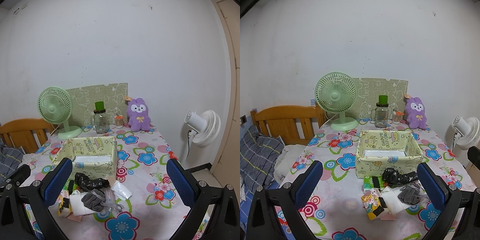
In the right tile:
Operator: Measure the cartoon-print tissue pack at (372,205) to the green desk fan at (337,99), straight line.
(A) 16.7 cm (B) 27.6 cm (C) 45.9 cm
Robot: C
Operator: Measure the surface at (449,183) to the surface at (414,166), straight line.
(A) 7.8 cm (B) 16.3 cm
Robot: B
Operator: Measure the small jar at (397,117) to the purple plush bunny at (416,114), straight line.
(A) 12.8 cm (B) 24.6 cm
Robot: A
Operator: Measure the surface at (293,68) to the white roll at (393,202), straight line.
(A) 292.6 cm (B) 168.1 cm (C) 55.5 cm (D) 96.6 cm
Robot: D
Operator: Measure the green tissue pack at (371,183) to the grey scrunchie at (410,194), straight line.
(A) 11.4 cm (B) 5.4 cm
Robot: A
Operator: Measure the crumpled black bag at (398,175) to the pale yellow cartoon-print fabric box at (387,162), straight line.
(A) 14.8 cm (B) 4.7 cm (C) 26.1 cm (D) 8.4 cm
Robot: B
